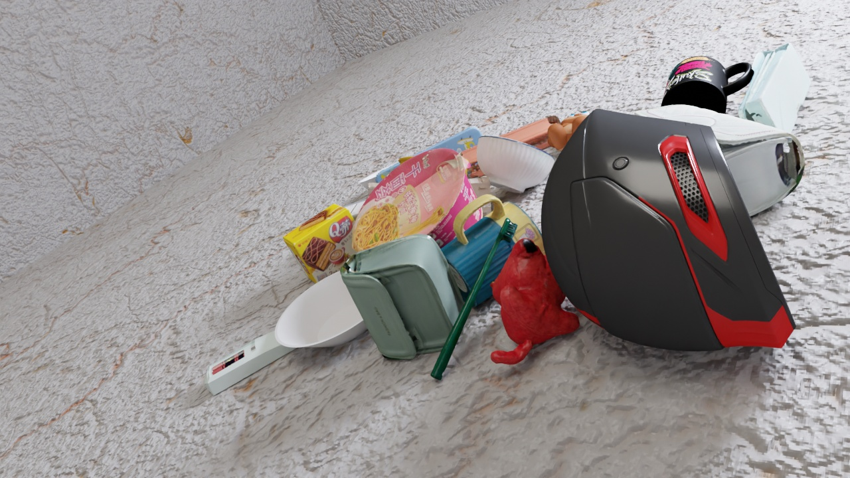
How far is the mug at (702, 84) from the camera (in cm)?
84.4
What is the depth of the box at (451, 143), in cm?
111.4
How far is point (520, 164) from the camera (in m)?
0.884
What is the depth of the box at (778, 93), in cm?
76.1
